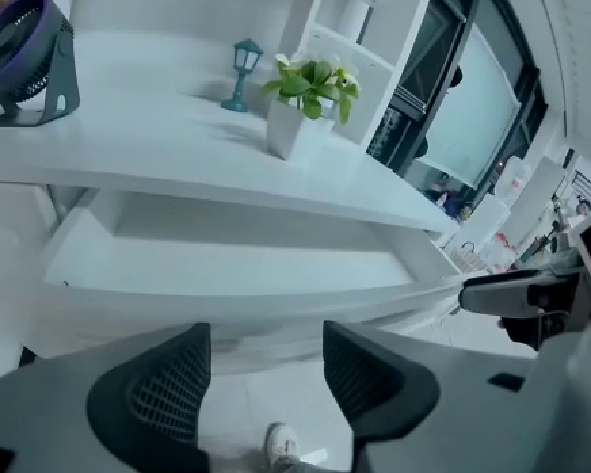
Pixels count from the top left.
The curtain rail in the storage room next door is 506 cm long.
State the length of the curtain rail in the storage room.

The curtain rail is 506 cm long.

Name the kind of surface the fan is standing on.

A white desktop

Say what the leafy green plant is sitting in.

The leafy green plant is sitting in a white pot.

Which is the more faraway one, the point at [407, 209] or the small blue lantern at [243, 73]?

The small blue lantern at [243, 73].

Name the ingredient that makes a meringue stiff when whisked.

Egg whites

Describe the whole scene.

A white desk with an open, empty drawer fills much of the view, with a fan, a small lamp-post ornament and a potted plant on top. Two dark gripper fingers reach in from the bottom, and a shoe is visible on the pale floor below. To the right, the room continues with dark-framed windows and some clutter in the background.

